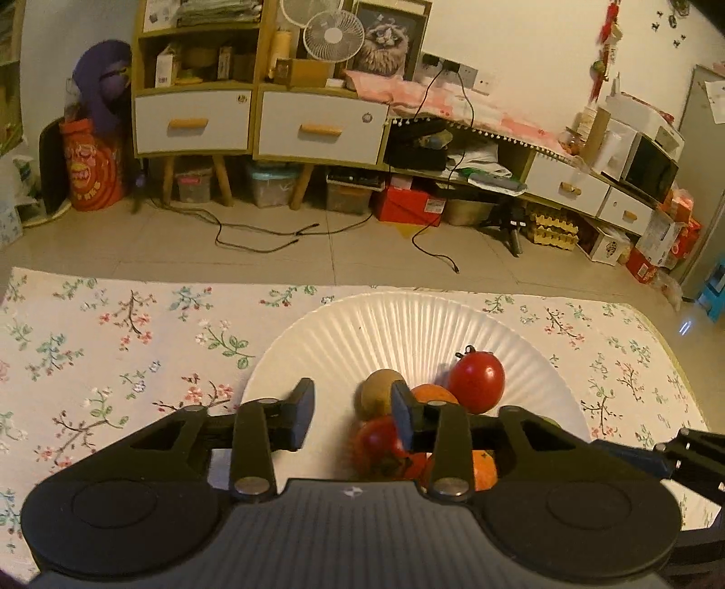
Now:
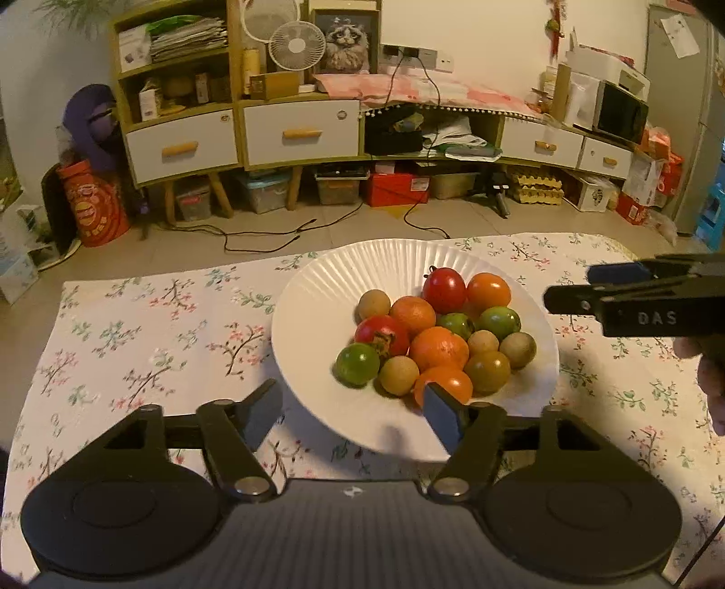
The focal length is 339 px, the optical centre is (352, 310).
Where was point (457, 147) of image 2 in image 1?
[482, 174]
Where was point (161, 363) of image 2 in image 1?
[97, 411]
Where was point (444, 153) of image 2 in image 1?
[467, 178]
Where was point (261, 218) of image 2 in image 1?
[261, 212]
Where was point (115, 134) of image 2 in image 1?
[124, 97]
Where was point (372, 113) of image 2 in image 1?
[399, 122]
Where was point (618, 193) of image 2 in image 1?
[631, 248]
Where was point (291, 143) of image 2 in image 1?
[307, 139]
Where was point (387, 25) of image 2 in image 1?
[430, 33]
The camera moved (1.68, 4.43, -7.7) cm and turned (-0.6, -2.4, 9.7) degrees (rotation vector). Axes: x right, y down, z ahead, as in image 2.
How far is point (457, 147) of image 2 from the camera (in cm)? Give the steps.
Same point in image 1: (482, 174)
Lens distortion: too large to triangulate
Depth ≈ 103.5 cm
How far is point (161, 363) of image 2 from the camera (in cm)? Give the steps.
Same point in image 1: (97, 411)
Lens distortion: too large to triangulate
Depth ≈ 24.8 cm
